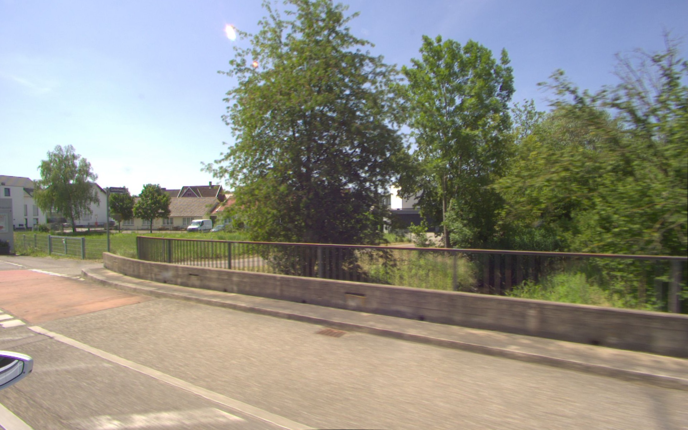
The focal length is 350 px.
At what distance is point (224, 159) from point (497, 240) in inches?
897

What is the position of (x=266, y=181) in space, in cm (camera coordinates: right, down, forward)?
(-250, -125, 1126)

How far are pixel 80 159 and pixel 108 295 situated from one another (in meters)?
68.7

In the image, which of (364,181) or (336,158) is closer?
(336,158)

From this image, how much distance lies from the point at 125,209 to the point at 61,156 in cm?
1183

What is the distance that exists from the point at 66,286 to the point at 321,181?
6.69 m

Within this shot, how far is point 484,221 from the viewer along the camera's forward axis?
24533mm

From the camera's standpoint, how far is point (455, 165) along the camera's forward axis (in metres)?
25.4

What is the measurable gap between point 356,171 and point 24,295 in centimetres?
836

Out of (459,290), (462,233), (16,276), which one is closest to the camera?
(16,276)

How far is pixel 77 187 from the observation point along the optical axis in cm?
5881

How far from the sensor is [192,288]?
7291 millimetres

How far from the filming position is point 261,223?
32.9ft

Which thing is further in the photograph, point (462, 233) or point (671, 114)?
point (462, 233)

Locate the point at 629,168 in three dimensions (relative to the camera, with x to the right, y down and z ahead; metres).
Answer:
(6.82, -1.22, 8.42)

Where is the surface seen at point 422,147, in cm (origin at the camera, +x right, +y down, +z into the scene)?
(575, -520, 2586)

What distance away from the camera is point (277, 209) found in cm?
1055

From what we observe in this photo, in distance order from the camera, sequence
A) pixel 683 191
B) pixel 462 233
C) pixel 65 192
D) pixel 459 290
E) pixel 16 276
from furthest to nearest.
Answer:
pixel 65 192, pixel 462 233, pixel 459 290, pixel 16 276, pixel 683 191

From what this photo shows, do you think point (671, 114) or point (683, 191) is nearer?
point (683, 191)

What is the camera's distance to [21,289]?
8096 mm

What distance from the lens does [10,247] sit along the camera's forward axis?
21.1m

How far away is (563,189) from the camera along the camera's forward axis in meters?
9.22

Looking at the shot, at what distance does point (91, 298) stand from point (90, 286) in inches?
61.8
